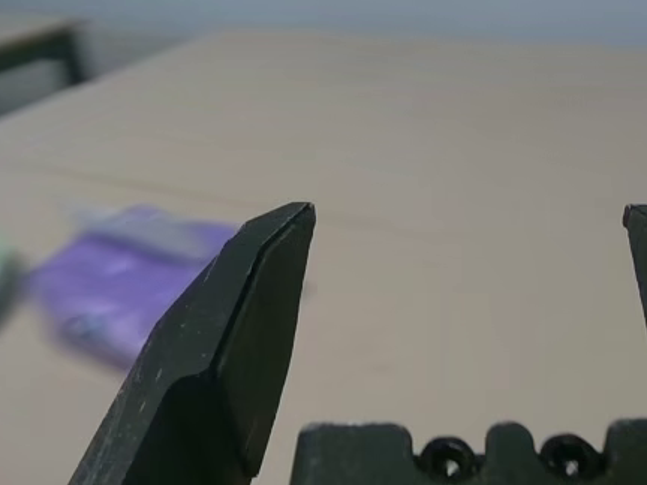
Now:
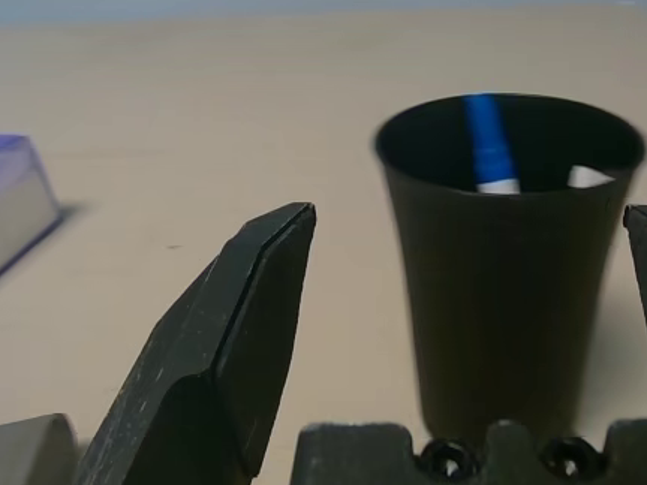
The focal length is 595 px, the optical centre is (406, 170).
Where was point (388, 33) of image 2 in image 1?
[623, 80]
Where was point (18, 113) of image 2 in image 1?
[268, 141]
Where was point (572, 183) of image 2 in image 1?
out of view
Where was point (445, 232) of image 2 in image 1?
out of view
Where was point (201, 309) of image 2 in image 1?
on the gripper
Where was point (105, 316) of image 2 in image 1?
hidden
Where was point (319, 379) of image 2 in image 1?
out of view
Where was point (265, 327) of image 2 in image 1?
on the gripper
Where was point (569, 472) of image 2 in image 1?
on the gripper
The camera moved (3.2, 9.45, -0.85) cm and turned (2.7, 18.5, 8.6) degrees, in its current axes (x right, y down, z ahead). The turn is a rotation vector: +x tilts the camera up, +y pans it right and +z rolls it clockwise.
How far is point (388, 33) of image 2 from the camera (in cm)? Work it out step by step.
Same point in image 1: (623, 80)
Lens distortion: small
Corrected for the turn = (623, 80) rotated by (-2.7, -18.5, -8.6) degrees = (409, 97)
Disparity in y = 97 - 33 = 64 px
Pixels from centre = 97 - 170 = -73 px
Depth = (focal length · move down - pixels from centre · move ahead) / disparity = (595 · 9.45 - (-73) · (-0.85)) / 64 = (5622.75 - 62.05) / 64 = 5560.7 / 64 = 86.9 cm
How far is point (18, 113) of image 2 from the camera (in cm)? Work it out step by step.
Same point in image 1: (268, 141)
Lens distortion: small
Corrected for the turn = (268, 141) rotated by (-2.7, -18.5, -8.6) degrees = (40, 207)
Disparity in y = 207 - 113 = 94 px
Pixels from centre = 207 - 170 = 37 px
Depth = (focal length · move down - pixels from centre · move ahead) / disparity = (595 · 9.45 - 37 · (-0.85)) / 94 = (5622.75 - (-31.45)) / 94 = 5654.2 / 94 = 60.2 cm
